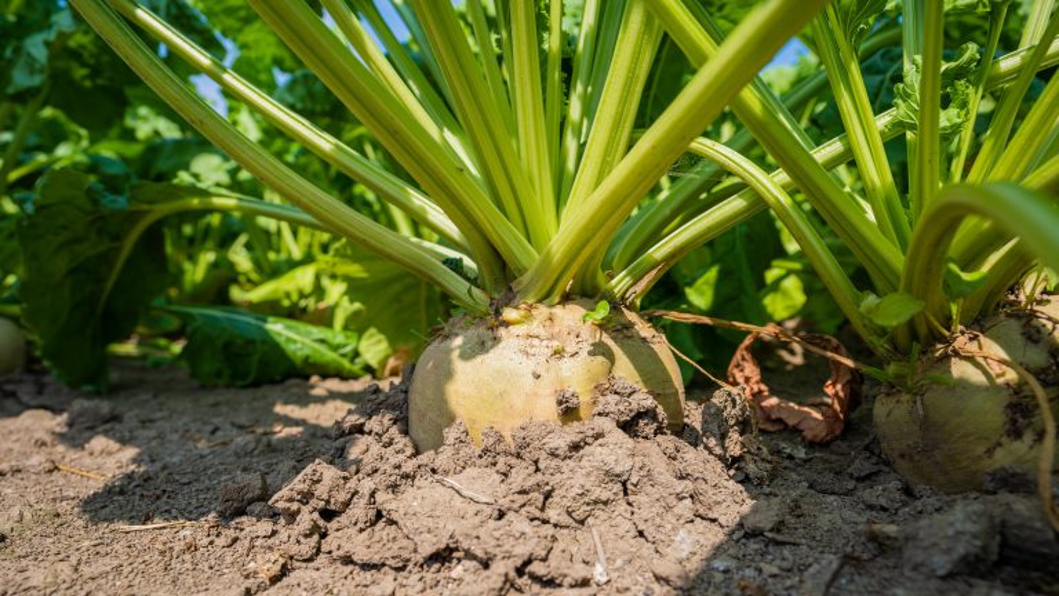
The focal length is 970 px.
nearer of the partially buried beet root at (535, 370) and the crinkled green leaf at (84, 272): The partially buried beet root.
